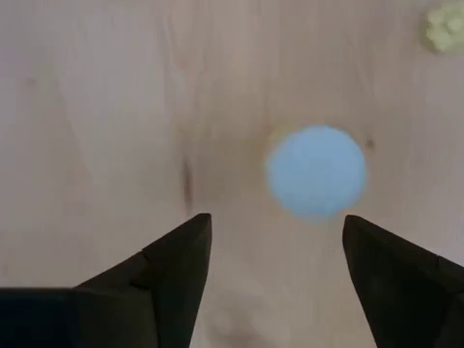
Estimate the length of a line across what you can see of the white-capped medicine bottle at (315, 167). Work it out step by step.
Real span ≈ 2.6 cm
Edge pixels: (315, 125), (315, 217)
Span in pixels = 217 - 125 = 92 px
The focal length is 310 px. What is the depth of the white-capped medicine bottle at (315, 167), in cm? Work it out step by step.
Depth = focal length · real span / span in pixels = 310 · 2.6 / 92 = 8.8 cm
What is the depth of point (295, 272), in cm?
15.8
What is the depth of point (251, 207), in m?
0.15
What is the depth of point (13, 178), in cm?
14.2
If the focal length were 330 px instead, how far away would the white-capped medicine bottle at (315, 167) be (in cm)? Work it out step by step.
Depth = focal length · real span / span in pixels = 330 · 2.6 / 92 = 9.3 cm
